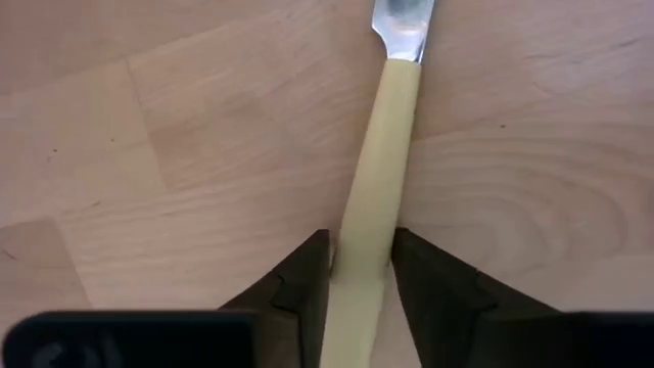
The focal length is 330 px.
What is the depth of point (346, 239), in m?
0.093
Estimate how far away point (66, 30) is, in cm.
10.6
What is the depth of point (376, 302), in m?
0.096
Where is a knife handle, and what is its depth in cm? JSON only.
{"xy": [369, 224], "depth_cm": 9.0}
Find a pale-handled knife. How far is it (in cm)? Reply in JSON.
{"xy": [401, 15], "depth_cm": 8.4}
